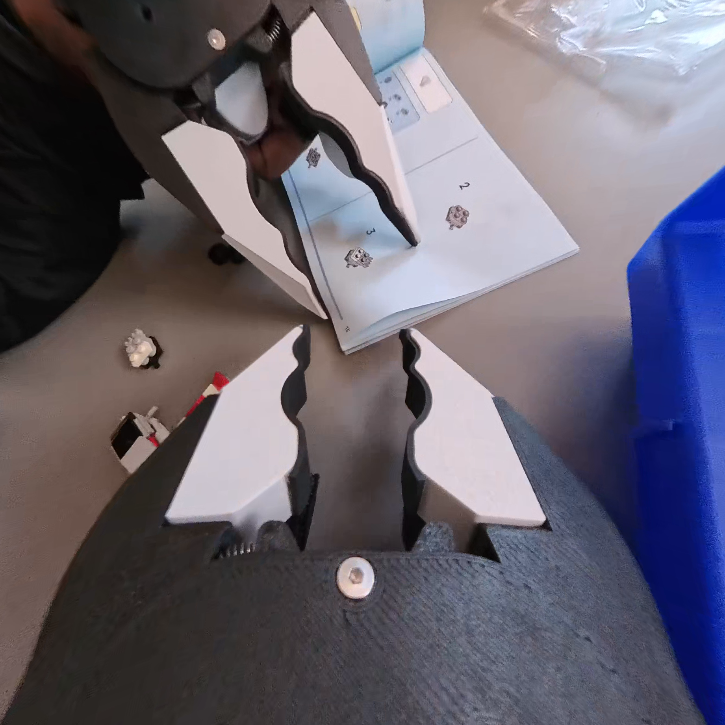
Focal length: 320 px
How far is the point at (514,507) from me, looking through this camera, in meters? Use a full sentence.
The camera sees the point at (514,507) at a depth of 0.067 meters.

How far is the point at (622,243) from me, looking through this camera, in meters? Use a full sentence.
The camera sees the point at (622,243) at a depth of 0.152 meters.

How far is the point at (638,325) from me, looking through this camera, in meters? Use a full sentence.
The camera sees the point at (638,325) at a depth of 0.112 meters.

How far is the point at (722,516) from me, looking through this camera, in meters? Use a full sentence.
The camera sees the point at (722,516) at a depth of 0.077 meters.

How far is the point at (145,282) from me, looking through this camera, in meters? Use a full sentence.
The camera sees the point at (145,282) at a depth of 0.236 meters.

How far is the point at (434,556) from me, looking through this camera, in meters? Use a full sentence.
The camera sees the point at (434,556) at a depth of 0.054 meters.

